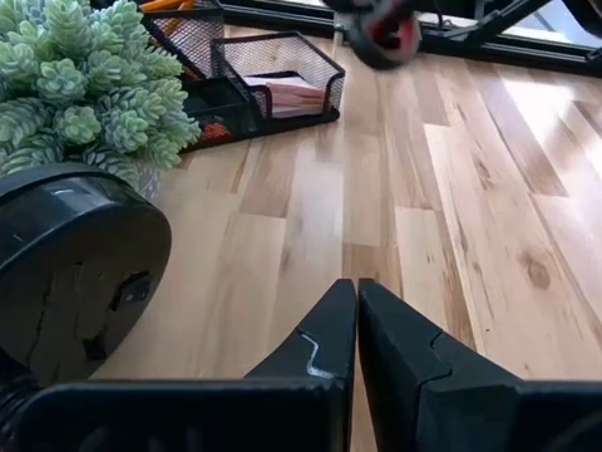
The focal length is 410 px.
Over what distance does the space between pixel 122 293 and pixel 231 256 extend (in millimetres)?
100

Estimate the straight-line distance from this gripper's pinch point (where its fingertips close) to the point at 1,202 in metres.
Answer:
0.120

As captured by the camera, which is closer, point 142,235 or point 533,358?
point 142,235

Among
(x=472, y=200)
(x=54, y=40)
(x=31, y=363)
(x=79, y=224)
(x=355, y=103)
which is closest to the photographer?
(x=79, y=224)

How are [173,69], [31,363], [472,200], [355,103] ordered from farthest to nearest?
[355,103], [472,200], [173,69], [31,363]

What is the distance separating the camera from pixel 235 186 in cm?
34.4

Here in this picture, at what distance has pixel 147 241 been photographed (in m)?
0.192

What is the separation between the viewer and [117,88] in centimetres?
22.6

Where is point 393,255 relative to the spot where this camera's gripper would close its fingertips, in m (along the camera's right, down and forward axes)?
(0.053, 0.002, 0.194)

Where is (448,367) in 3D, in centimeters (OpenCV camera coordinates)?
(2.2, 2.1, 5.9)

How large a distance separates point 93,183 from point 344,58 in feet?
1.490

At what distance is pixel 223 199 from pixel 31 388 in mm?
204

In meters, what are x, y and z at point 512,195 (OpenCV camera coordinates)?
(0.198, -0.029, 0.366)

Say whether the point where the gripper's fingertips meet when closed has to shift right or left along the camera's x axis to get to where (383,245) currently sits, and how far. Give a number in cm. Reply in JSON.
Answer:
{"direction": "right", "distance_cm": 4.6}

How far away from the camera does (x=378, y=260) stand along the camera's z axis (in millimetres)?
298

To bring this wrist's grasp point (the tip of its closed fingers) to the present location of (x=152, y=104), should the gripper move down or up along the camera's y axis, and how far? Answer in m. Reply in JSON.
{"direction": "up", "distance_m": 0.086}

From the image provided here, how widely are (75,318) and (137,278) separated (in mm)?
34

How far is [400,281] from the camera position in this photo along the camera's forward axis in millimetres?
286

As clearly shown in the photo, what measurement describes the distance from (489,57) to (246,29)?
35.6 centimetres

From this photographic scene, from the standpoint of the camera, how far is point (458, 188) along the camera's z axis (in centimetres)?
36.5

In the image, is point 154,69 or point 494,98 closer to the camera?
point 154,69

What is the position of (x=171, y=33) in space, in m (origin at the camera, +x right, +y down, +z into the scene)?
(-0.114, -0.171, 0.368)

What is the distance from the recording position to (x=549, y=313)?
275 mm

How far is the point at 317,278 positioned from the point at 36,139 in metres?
0.179

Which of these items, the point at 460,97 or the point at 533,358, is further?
the point at 460,97

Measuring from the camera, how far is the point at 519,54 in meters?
0.575

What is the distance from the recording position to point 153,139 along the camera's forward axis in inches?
9.47
